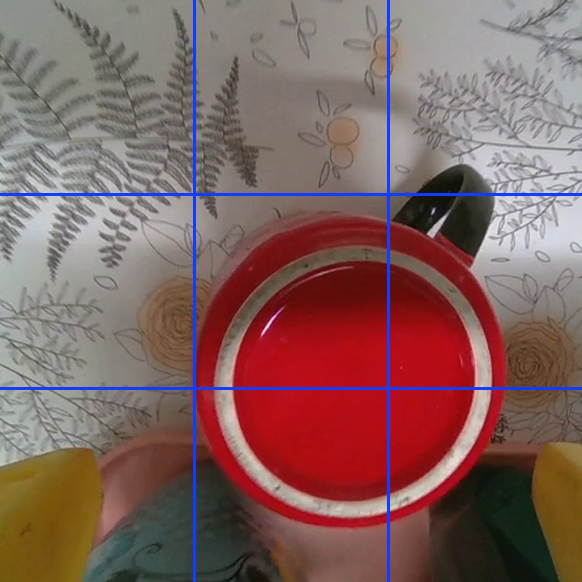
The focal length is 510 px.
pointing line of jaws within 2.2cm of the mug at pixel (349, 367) yes
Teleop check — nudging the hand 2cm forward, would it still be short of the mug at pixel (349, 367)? yes
